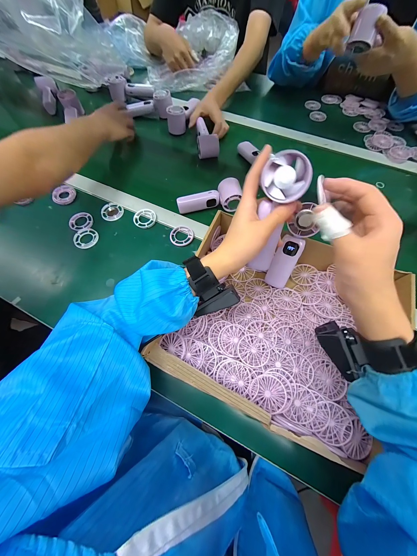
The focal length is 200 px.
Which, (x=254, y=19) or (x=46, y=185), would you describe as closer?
(x=46, y=185)

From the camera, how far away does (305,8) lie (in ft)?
2.017

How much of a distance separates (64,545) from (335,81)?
1117 mm

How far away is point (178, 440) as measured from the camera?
0.257 meters

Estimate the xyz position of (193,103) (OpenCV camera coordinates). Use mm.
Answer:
(-49, -567, 657)

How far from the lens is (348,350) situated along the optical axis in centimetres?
23.5

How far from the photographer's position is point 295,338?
0.339 m

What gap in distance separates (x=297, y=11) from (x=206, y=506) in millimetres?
1161

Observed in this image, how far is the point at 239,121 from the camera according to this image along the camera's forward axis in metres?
0.641

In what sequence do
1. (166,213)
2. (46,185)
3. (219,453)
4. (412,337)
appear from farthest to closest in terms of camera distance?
(166,213) → (46,185) → (219,453) → (412,337)

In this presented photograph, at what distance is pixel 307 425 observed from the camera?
11.17 inches

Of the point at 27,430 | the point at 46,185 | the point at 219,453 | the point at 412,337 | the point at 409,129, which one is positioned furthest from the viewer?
the point at 409,129

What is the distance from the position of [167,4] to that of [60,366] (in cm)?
131.3

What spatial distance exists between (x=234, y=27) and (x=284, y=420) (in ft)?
3.685

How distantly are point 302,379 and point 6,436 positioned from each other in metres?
0.346

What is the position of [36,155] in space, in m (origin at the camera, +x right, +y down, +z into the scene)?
(-0.296, -0.211, 0.347)

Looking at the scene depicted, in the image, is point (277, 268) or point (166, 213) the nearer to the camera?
point (277, 268)

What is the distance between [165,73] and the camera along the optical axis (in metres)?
0.763

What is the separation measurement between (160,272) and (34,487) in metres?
0.201

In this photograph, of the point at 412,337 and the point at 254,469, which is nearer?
the point at 412,337

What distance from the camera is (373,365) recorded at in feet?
0.739

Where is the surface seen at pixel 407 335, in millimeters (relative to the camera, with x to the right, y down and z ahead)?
(195, 56, 198)

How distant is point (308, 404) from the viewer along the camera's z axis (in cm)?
29.1
